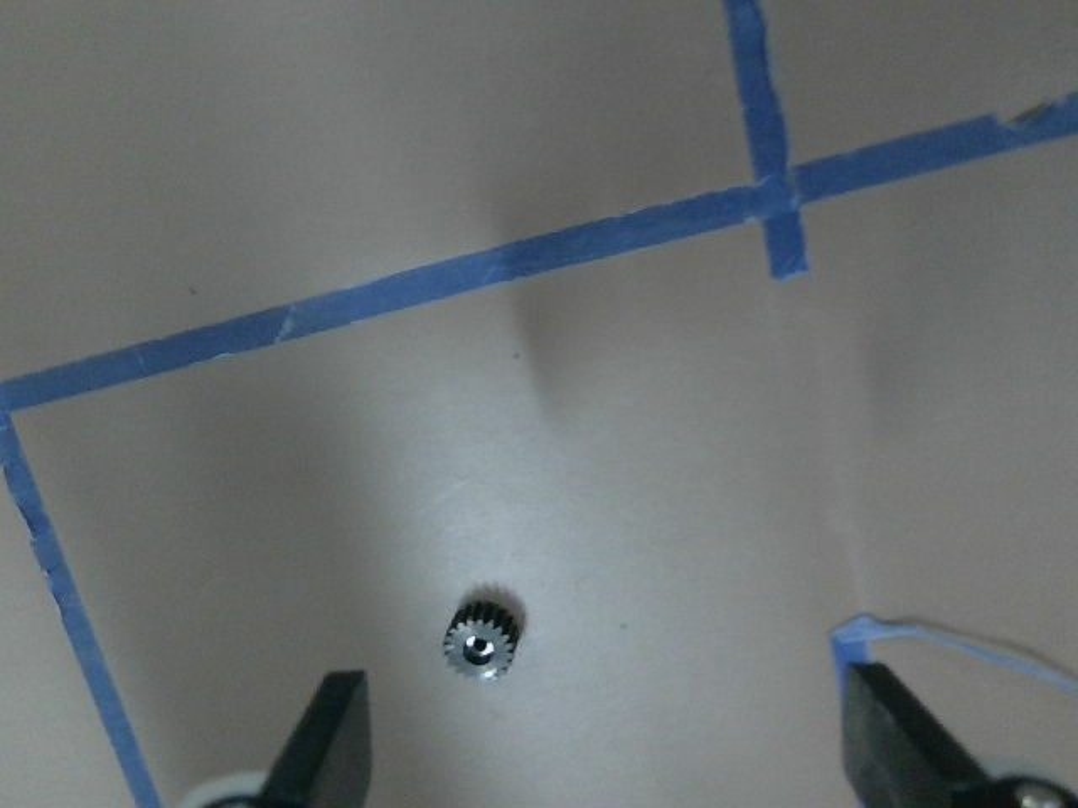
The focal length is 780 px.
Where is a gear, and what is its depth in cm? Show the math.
Location: (480, 638)
Endpoints: (449, 629), (514, 651)
Size in the image = √((514 - 449)² + (651 - 629)²) = 69 px
True size ≈ 2.1 cm
Distance = focal length · true size / size in the image = 780 · 2.1 / 69 = 23.7 cm
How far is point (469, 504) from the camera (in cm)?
23.4
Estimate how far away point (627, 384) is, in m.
0.220
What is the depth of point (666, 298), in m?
0.213
